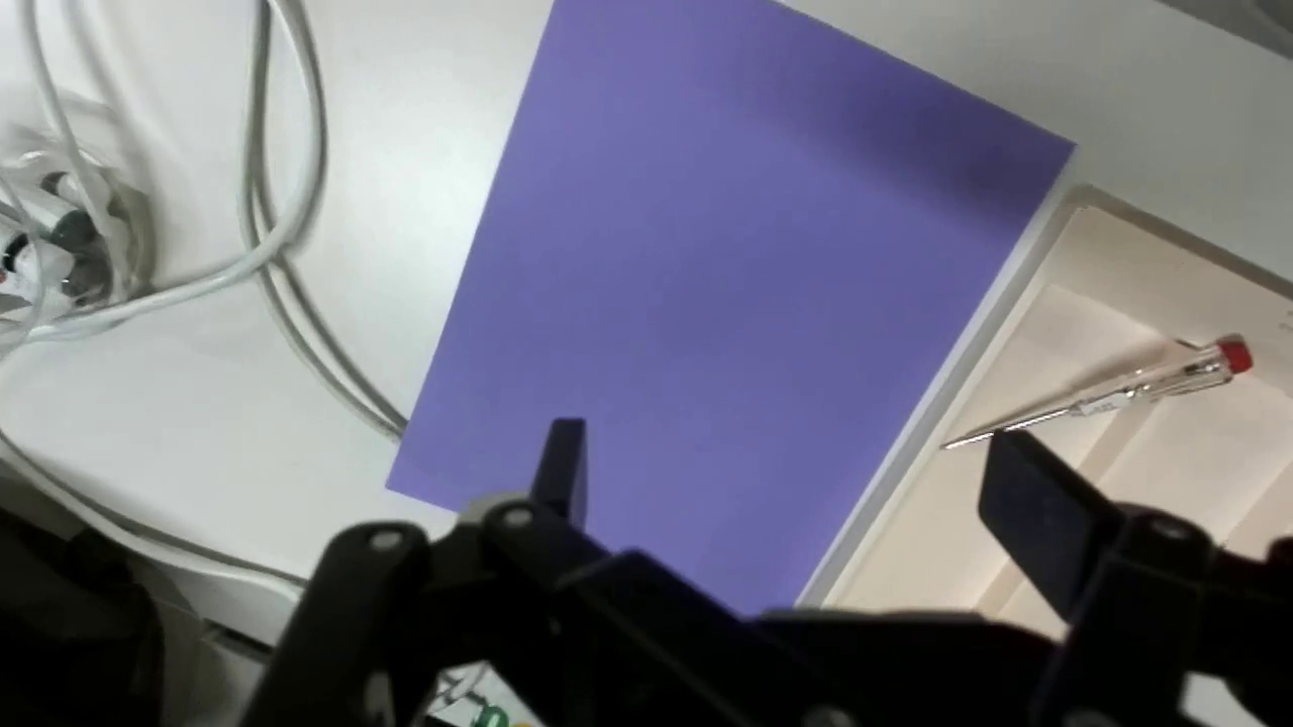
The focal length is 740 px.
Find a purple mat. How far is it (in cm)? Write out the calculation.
Position in the image: (708, 251)
Endpoints: (484, 211), (938, 370)
Size in pixels = sqrt((938 - 484)**2 + (370 - 211)**2) = 481 px
Actual size ~ 26.3 cm
Distance from the camera = focal length * actual size / size in pixels = 740 * 26.3 / 481 = 40.5 cm
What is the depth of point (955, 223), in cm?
37.6
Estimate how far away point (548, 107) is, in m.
0.39
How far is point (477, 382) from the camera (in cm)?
44.1
